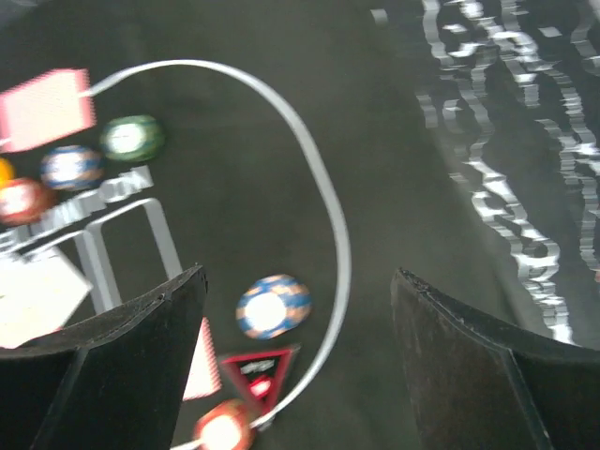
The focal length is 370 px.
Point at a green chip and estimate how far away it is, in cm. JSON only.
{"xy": [134, 138], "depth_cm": 32.2}
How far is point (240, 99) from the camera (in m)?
0.33
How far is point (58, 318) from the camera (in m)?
0.34
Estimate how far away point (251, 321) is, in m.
0.28
